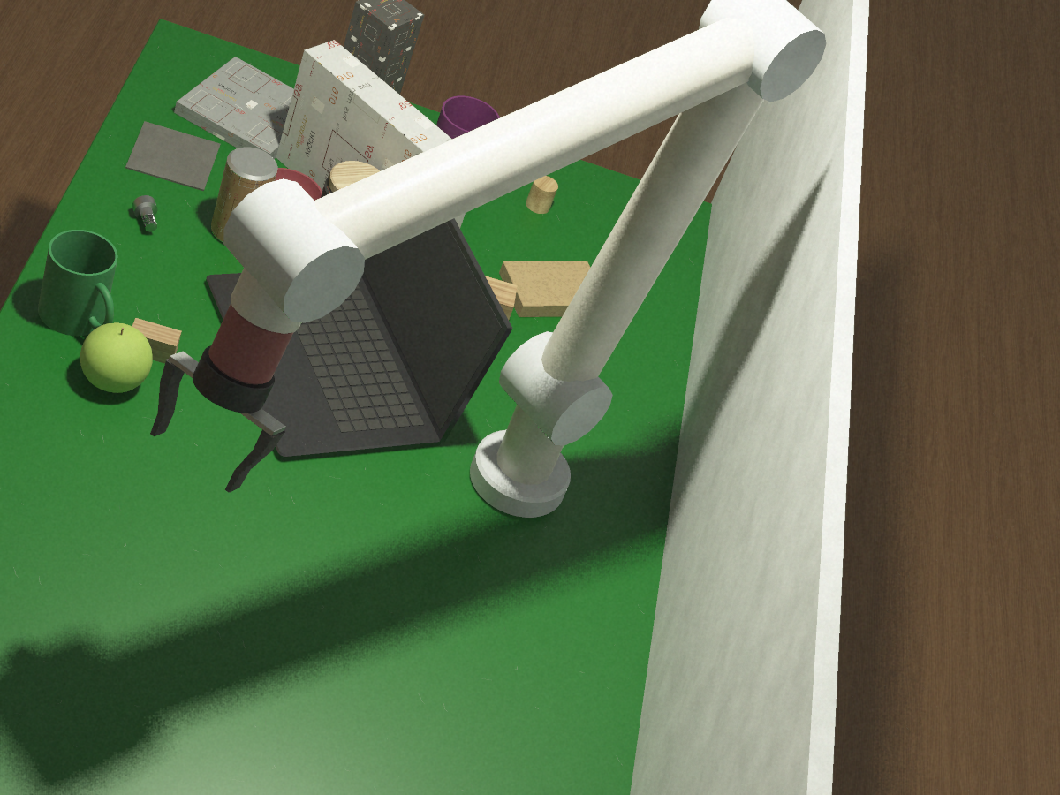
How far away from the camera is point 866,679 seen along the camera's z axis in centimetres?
349.8

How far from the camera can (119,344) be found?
2.427 metres

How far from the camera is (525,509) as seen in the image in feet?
8.233

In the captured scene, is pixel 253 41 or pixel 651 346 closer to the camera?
pixel 651 346

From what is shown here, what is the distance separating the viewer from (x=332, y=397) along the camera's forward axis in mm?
2557

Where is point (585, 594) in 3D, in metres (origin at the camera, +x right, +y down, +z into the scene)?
(0.066, 0.233, 2.464)

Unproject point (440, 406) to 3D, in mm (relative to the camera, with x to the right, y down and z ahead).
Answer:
(-111, 11, 2562)

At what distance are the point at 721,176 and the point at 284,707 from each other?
8.022ft

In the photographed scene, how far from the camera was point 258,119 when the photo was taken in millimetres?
2895

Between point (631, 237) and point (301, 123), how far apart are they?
27.23 inches

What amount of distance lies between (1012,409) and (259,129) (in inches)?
74.18

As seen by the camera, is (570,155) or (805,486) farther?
(570,155)

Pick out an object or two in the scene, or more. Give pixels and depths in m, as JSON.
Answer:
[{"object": "box", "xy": [543, 285], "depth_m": 2.816}, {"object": "mug", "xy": [78, 283], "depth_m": 2.464}]

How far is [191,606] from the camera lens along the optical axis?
228.0 cm

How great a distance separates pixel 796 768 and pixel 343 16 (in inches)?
121.21

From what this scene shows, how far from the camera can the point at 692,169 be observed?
224.6 centimetres

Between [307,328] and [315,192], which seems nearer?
[307,328]

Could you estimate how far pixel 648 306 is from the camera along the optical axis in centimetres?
288.7
